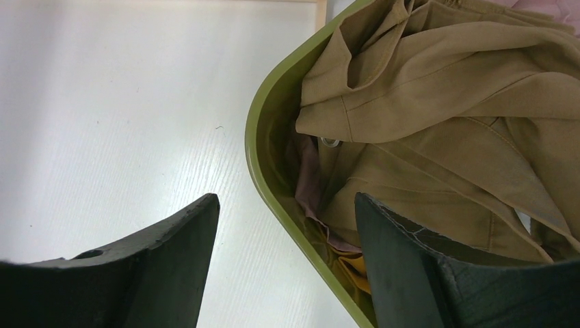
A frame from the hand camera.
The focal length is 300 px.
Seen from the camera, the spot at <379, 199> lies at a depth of 0.26 meters.
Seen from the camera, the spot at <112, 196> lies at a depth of 0.40 meters.
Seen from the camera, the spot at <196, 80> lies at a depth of 0.39 meters.
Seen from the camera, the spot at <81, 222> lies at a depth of 0.40 meters.
